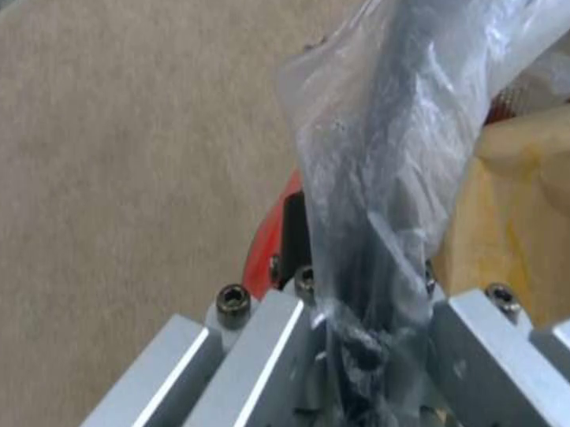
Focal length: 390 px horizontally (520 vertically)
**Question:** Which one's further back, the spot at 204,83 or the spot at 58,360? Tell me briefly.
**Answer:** Looks like the spot at 204,83.

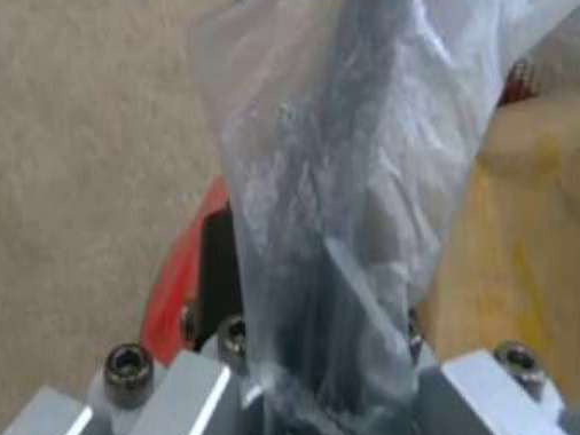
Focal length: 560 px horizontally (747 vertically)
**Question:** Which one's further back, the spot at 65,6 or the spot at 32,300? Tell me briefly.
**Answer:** Looks like the spot at 65,6.

